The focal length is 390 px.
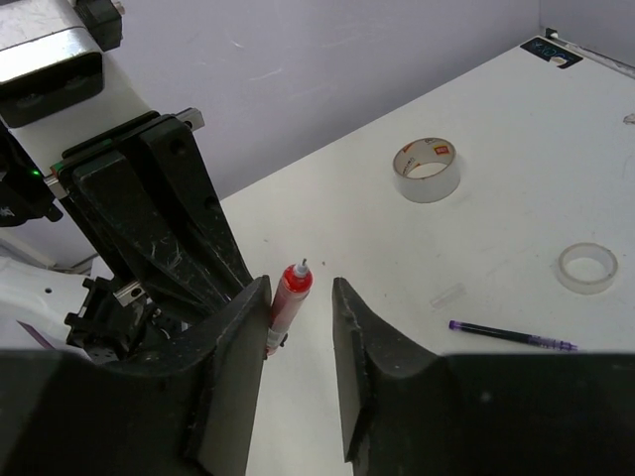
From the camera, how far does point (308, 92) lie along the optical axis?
0.672m

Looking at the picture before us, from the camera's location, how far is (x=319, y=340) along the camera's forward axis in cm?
46.8

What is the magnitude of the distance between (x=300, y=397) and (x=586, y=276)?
32.7 cm

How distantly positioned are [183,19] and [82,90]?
18.68 inches

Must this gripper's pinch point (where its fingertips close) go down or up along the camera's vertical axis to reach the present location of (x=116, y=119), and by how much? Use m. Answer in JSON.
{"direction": "up", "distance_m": 0.076}

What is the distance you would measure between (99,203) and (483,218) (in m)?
0.433

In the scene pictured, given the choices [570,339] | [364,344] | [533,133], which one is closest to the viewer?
[364,344]

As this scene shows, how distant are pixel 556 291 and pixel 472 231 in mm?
116

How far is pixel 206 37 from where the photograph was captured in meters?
0.577

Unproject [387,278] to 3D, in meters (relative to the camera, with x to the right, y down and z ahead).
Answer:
(0.086, 0.043, 0.484)

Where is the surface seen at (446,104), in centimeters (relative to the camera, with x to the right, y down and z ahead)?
(21.3, -23.0, 63.8)

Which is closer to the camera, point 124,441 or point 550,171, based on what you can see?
point 124,441

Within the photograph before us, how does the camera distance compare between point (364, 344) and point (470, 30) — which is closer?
point (364, 344)

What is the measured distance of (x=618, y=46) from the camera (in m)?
0.563

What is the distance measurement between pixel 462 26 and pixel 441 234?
1.338ft

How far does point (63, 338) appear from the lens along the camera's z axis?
1.387 ft

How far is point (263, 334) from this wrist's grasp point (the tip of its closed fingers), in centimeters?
2.6

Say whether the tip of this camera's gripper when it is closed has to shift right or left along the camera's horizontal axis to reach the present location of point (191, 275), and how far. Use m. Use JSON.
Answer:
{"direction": "left", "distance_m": 0.056}

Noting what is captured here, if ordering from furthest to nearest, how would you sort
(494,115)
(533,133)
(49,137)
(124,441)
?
(494,115) > (533,133) > (49,137) > (124,441)

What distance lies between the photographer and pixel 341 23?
609mm

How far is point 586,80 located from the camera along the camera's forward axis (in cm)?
55.2

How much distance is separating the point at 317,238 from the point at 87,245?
1.617 feet

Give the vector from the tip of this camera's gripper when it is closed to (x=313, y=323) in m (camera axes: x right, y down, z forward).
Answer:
(0.000, 0.083, 0.337)

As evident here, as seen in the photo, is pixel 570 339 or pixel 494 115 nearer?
pixel 570 339

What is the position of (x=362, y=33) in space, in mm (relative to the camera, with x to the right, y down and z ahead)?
(73, -342, 627)

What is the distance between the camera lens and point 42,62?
0.137 m

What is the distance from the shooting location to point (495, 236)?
460 millimetres
